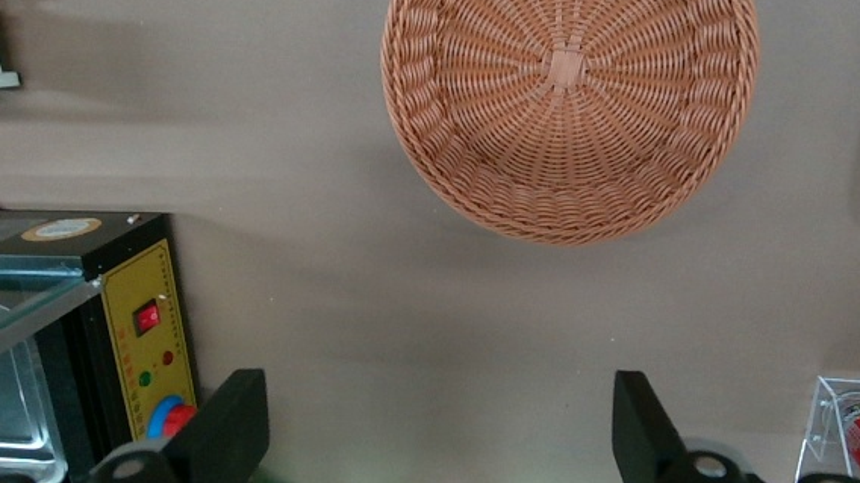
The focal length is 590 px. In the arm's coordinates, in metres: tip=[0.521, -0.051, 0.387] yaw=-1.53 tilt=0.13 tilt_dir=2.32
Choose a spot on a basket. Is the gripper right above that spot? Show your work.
Basket: pixel (570, 50)
Where the gripper would land: (514, 145)
Error right in the picture ~ 0.046 m
Error up in the picture ~ 0.081 m
Picture right, in the arm's axes = (cos(yaw), sin(yaw)) = (cos(-1.53), sin(-1.53)) = (0.041, -0.999)
Picture up, in the arm's axes = (-sin(yaw), cos(yaw)) = (0.999, 0.041)
Move = error right * picture right + error up * picture up = 0.046 * (0.041, -0.999) + 0.081 * (0.999, 0.041) = (0.083, -0.043) m
Target = tip + move = (0.521, -0.051) + (0.083, -0.043) = (0.604, -0.094) m
Distance to move = sqrt(0.083**2 + (-0.043)**2) = 0.093 m
Lined up (within 0.02 m)? 0.093 >= 0.02, so no
